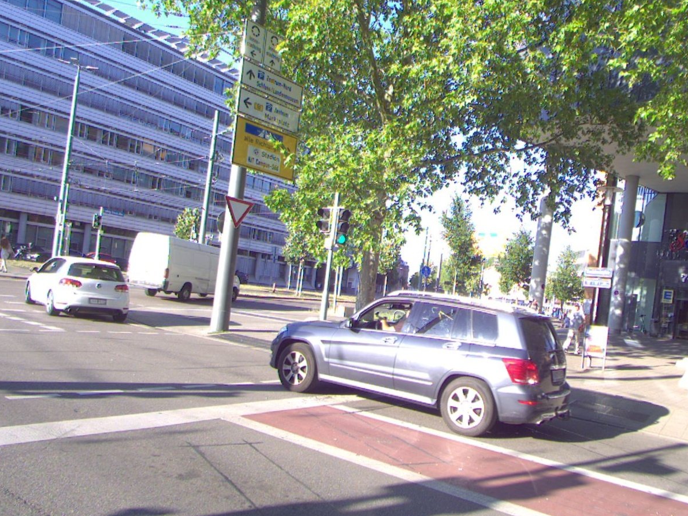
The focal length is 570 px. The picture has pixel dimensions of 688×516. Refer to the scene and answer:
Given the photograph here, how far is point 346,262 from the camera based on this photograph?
15944 millimetres

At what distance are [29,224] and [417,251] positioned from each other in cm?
3803

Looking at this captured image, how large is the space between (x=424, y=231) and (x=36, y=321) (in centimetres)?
1001

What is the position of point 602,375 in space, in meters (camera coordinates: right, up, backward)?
(7.19, -3.13, -14.98)

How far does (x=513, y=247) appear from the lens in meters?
44.0

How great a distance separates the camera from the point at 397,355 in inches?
289

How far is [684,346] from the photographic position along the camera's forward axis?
28290 mm

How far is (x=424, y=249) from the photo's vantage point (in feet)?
176

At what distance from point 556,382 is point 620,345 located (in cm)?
2348

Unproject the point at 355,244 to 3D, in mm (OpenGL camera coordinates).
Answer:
(345, 334, -15637)

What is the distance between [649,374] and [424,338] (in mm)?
12406

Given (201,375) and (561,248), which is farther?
(561,248)

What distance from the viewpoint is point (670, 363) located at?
66.9 feet

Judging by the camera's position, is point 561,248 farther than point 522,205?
Yes

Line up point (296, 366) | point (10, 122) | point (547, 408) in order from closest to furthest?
point (547, 408) → point (296, 366) → point (10, 122)

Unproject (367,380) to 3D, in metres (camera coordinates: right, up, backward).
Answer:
(0.33, -1.59, -7.63)

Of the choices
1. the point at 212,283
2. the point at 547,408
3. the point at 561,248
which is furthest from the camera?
the point at 561,248

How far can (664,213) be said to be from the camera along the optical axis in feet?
123

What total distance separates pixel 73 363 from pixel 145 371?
101cm

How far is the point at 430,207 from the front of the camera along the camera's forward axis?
15817 mm

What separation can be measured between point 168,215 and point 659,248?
53.2 metres

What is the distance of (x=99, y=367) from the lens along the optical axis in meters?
8.71

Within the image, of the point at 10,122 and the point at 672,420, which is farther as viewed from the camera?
the point at 10,122
